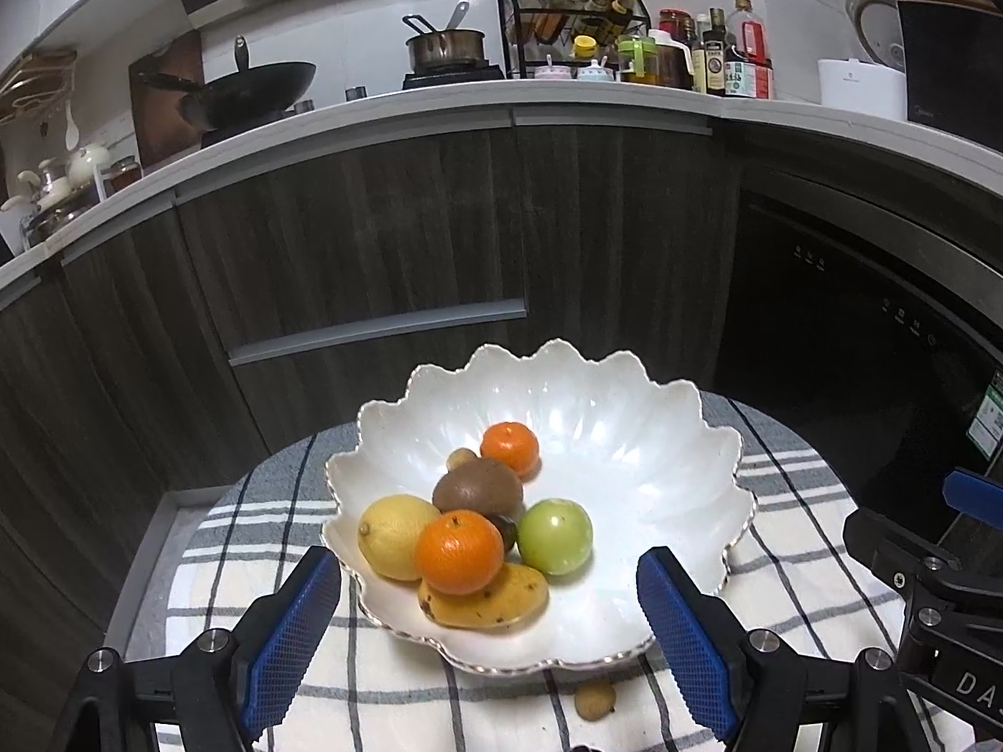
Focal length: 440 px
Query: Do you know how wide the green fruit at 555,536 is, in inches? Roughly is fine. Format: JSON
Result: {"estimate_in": 2}
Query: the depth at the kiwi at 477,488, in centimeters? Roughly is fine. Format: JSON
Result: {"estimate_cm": 29}
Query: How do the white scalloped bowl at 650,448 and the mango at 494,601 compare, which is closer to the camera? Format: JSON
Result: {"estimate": "mango"}
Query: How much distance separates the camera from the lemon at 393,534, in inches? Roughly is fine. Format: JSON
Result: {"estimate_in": 10}
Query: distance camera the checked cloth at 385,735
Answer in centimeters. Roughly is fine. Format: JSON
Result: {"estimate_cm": 21}
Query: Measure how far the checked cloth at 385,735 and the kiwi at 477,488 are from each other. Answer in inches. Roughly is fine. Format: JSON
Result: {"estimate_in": 7}
